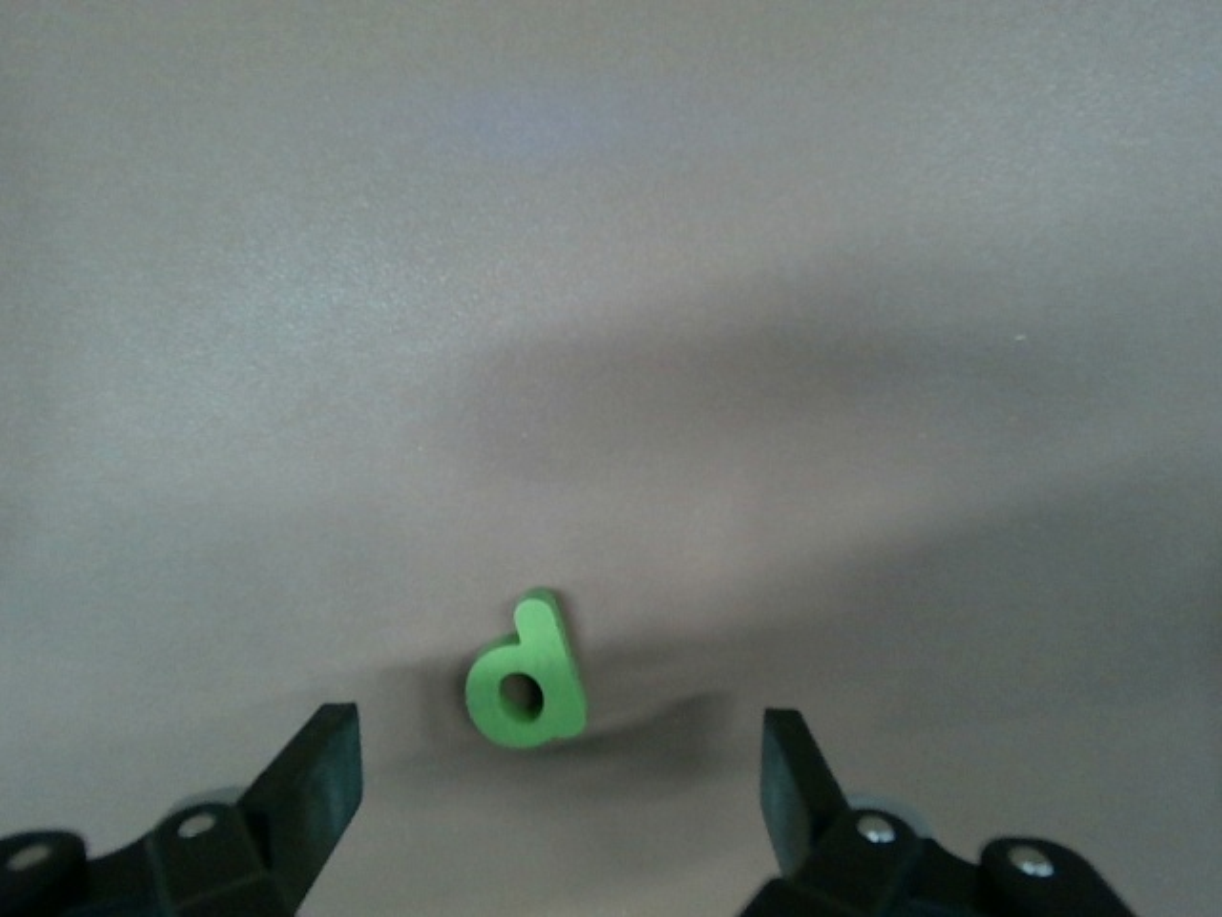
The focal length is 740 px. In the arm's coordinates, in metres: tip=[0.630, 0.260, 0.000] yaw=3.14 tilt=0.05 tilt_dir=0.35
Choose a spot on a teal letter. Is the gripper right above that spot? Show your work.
Teal letter: at (537, 654)
Spot straight below the gripper: (567, 730)
Offset right in the image ≈ -0.005 m
Offset up in the image ≈ 0.020 m
Image right, in the arm's axes = (cos(yaw), sin(yaw)) = (cos(3.14), sin(3.14)) = (-1.000, 0.002)
Image up, in the arm's axes = (-sin(yaw), cos(yaw)) = (-0.002, -1.000)
Move = offset right · image right + offset up · image up = -0.005 · (-1.000, 0.002) + 0.020 · (-0.002, -1.000) = (0.005, -0.020) m
Goal = tip + move = (0.630, 0.260) + (0.005, -0.020) = (0.635, 0.240) m
Length of the move = √(0.005² + (-0.020)²) = 0.021 m
Lined up (within 0.02 m)? 0.021 ≥ 0.02, so no
